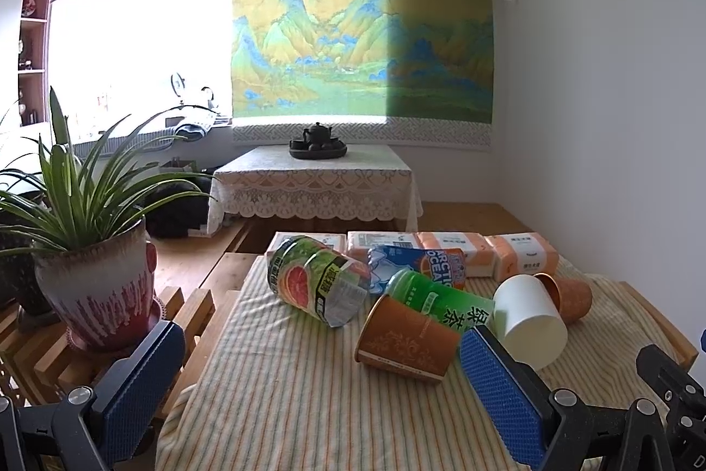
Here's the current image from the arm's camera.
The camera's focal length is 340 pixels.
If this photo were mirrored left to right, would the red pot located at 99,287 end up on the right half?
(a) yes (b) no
(a) yes
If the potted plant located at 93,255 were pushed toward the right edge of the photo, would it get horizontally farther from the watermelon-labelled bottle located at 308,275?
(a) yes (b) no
(b) no
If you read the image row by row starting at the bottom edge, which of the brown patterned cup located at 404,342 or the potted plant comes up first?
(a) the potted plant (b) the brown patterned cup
(b) the brown patterned cup
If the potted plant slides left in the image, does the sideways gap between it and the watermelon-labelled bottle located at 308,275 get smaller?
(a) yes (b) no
(b) no
